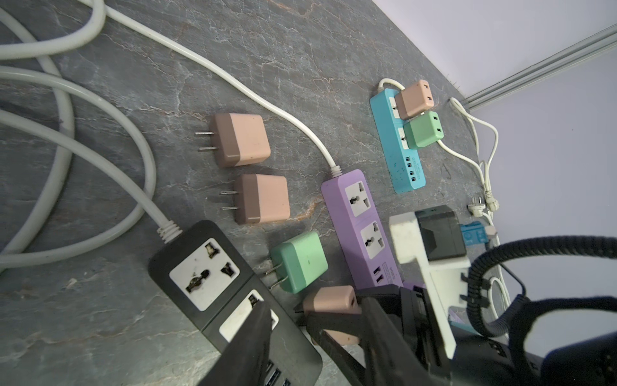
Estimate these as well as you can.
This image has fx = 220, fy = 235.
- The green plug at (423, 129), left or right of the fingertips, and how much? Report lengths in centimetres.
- right by 17.2 centimetres
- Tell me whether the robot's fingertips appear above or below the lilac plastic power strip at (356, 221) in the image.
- below
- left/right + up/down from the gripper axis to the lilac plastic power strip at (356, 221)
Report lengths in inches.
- right by 2.1 inches; down by 2.2 inches
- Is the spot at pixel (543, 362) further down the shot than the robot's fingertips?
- yes
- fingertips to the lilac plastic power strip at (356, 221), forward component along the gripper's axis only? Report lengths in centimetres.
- 14.6 centimetres
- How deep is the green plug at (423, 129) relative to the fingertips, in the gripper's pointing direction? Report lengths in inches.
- 10.6 inches
